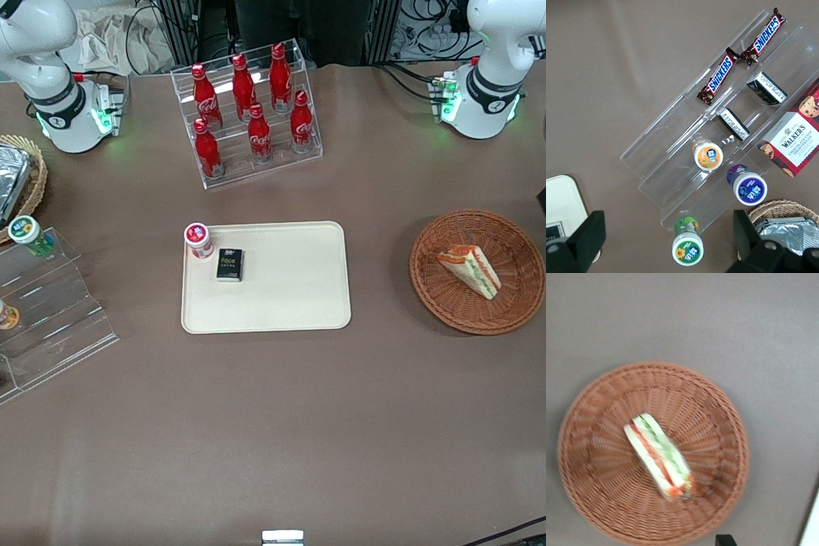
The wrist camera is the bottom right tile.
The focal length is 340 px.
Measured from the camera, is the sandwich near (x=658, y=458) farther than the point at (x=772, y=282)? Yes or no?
no
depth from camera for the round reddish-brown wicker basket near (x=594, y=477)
554 millimeters
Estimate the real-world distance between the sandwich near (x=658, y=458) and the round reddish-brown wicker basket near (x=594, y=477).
150 millimeters
